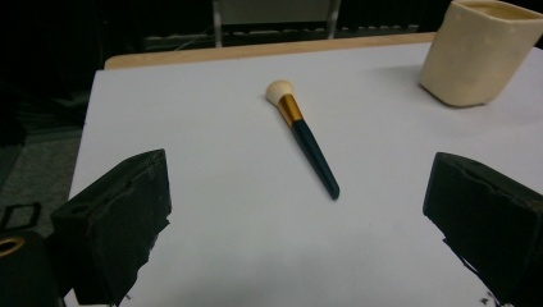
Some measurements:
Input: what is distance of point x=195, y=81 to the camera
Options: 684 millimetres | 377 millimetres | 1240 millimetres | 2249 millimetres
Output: 377 millimetres
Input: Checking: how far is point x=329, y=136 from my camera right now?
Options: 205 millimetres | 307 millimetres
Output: 307 millimetres
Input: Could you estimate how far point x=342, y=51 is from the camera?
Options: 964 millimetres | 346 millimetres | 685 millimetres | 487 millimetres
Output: 487 millimetres
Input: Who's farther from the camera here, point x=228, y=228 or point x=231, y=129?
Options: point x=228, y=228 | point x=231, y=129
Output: point x=231, y=129
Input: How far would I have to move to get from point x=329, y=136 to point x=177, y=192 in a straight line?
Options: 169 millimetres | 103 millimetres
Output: 169 millimetres
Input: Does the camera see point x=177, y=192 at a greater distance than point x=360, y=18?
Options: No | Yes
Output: No
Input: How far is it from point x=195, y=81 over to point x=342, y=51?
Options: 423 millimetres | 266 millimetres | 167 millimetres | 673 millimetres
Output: 266 millimetres
